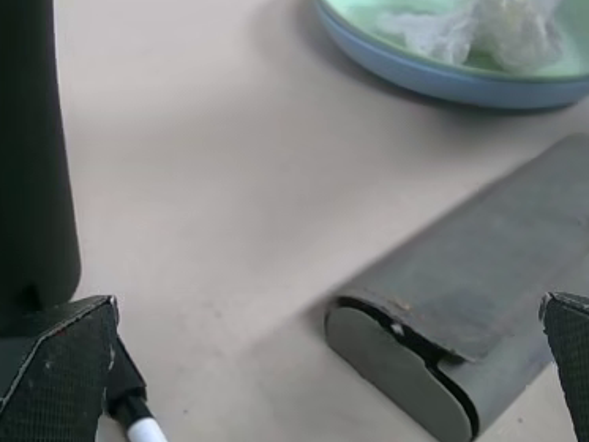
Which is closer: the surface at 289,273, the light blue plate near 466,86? The surface at 289,273
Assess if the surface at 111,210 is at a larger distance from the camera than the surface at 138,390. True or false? True
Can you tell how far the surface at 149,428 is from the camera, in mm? 162 mm
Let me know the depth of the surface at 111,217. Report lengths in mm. 245 mm
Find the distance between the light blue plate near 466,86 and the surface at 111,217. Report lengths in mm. 178 mm
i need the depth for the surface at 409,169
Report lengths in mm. 291 mm
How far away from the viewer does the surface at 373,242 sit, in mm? 253 mm
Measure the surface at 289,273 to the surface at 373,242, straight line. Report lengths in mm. 40 mm
